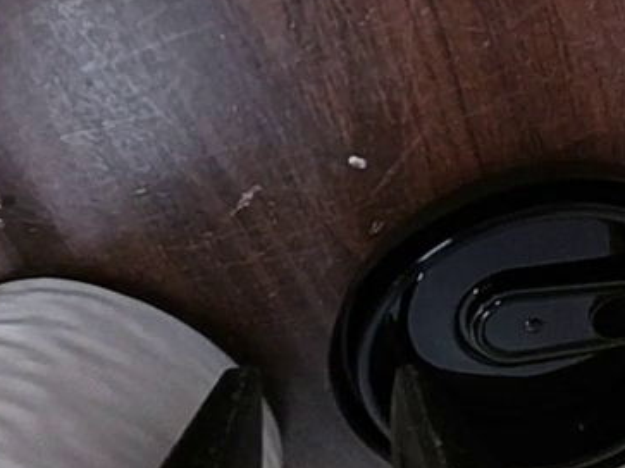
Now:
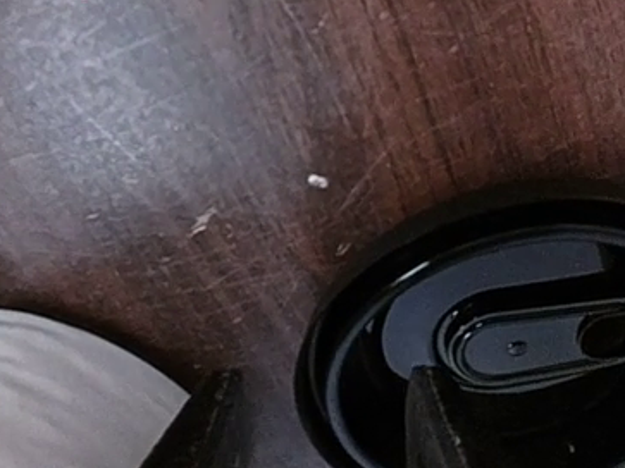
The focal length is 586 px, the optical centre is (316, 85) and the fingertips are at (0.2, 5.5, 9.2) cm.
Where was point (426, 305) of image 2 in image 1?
[450, 282]
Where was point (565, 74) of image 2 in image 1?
[584, 71]
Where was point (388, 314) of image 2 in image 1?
[415, 290]
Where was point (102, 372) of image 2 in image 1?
[154, 337]
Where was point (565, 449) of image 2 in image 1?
[575, 427]
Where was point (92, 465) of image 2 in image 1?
[147, 426]
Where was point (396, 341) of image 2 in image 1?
[422, 317]
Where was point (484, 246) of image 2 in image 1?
[504, 224]
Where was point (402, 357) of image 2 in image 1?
[426, 332]
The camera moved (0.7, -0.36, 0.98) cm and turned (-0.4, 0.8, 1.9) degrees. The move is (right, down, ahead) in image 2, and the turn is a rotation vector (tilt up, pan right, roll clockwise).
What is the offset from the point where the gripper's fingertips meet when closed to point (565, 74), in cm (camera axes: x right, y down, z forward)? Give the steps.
Match in image 1: (584, 71)
Lens distortion: too large to triangulate
Estimated depth ≈ 10.1 cm
Right of the camera ≈ 4.6 cm
Down from the camera ≈ -0.2 cm
From the fingertips = (right, down, depth) - fingertips = (4.6, -0.2, 10.1) - (0.2, 5.5, 9.2) = (4.4, -5.7, 0.9) cm
Would closing now pinch that exact spot? no
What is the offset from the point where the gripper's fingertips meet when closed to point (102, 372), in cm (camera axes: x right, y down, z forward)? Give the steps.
Match in image 1: (154, 337)
Lens distortion: too large to triangulate
Estimated depth ≈ 10.8 cm
Right of the camera ≈ -4.5 cm
Down from the camera ≈ 6.1 cm
From the fingertips = (right, down, depth) - fingertips = (-4.5, 6.1, 10.8) - (0.2, 5.5, 9.2) = (-4.7, 0.6, 1.6) cm
Would closing now pinch that exact spot? maybe
